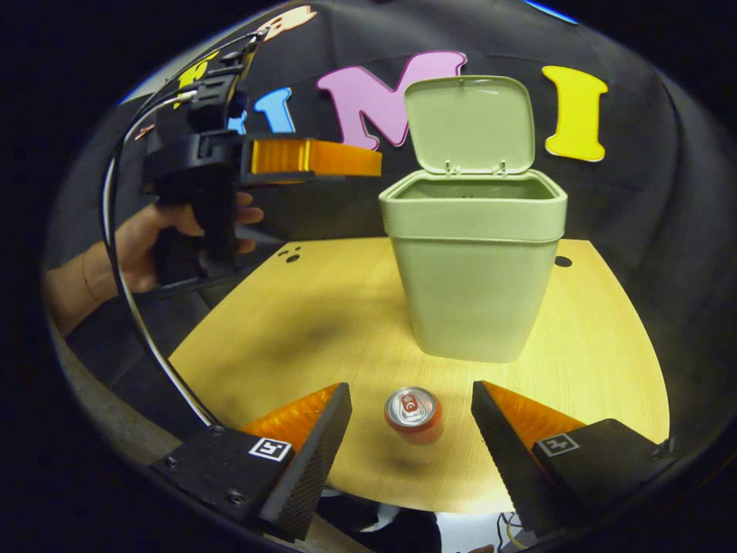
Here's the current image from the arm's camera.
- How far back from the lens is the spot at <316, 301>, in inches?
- 22.3 inches
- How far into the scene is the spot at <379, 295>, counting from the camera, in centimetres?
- 52.8 centimetres
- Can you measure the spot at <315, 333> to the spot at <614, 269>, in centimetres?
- 84.5 centimetres
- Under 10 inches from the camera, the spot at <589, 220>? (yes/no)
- no
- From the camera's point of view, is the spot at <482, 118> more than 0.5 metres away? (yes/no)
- no
